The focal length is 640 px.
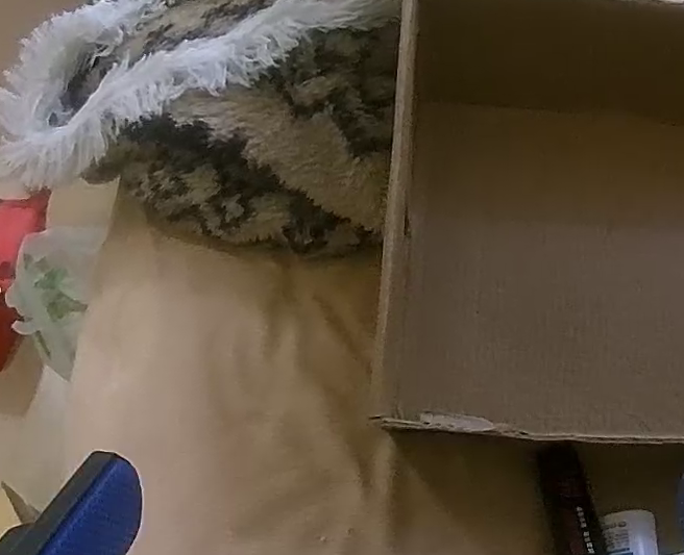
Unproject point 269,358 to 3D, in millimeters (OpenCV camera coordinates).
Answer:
(-36, 39, 310)

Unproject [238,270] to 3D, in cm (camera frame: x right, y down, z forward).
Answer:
(-5.7, -0.4, 34.8)

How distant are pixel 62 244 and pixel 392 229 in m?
0.643

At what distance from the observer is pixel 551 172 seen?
1.047 feet

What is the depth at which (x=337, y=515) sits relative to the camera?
0.257 metres

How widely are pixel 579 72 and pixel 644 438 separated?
0.594ft

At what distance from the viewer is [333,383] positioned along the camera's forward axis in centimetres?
29.9

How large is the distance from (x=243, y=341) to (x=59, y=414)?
1.998ft

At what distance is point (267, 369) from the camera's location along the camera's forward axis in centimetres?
30.6

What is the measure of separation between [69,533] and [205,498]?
18.8 centimetres

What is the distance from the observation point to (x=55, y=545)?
0.269ft

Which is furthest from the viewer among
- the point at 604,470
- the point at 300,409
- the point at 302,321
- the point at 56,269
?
the point at 56,269

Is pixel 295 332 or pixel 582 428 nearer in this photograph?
pixel 582 428

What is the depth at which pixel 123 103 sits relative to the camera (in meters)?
0.330

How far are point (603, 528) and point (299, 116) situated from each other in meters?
0.240

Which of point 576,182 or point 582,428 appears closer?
point 582,428

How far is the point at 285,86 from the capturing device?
322mm

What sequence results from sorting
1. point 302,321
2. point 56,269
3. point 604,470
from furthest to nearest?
point 56,269
point 302,321
point 604,470

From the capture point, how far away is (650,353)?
0.287 metres

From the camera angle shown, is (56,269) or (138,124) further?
(56,269)

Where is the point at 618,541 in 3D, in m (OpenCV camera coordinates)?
(0.107, 0.106, 0.222)

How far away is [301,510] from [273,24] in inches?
9.53

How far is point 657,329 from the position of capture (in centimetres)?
29.0
